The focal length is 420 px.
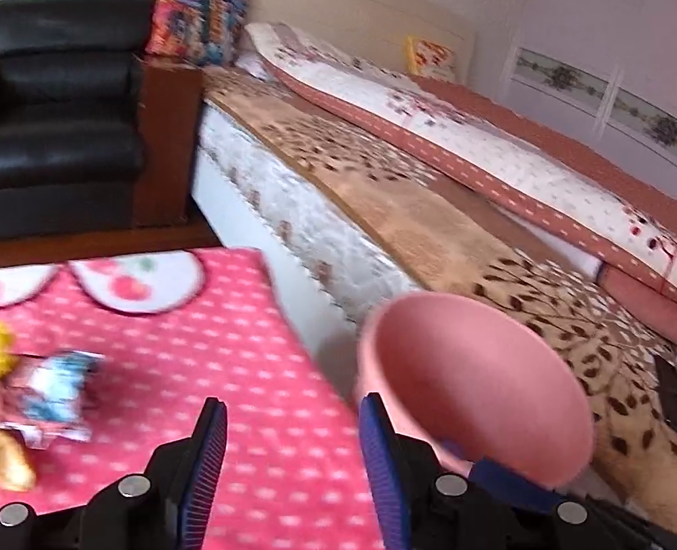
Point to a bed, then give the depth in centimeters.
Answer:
(495,206), 76.2 centimeters

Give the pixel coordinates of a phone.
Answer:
(675,396)

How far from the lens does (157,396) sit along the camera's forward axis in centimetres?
25.5

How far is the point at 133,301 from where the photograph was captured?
12.40 inches

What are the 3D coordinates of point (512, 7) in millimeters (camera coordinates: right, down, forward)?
(1307, -1935, 2385)

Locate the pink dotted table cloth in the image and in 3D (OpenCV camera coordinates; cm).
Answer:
(223, 341), at (-8.9, 5.2, 31.5)

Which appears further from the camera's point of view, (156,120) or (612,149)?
(612,149)

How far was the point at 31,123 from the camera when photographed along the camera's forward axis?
95.4 centimetres

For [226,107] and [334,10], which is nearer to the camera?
[226,107]

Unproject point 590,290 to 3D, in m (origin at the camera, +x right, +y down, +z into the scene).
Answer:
(0.394, 0.018, 0.566)

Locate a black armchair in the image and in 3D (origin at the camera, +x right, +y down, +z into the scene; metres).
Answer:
(53,117), at (-0.872, -0.515, 1.023)

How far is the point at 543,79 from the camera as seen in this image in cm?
250.4

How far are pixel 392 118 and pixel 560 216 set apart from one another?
0.46 metres

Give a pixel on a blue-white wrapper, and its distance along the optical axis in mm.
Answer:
(57, 389), 190 mm

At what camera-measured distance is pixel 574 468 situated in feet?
0.85

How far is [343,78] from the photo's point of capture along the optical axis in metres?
1.08

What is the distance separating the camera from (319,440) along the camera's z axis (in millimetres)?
260

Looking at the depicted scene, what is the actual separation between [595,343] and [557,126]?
8.592 feet

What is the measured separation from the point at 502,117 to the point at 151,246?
1.51 meters

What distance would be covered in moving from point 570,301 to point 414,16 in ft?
6.90

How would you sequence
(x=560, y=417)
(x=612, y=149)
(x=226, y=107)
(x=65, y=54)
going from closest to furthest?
(x=560, y=417) < (x=226, y=107) < (x=65, y=54) < (x=612, y=149)

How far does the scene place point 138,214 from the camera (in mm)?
1230
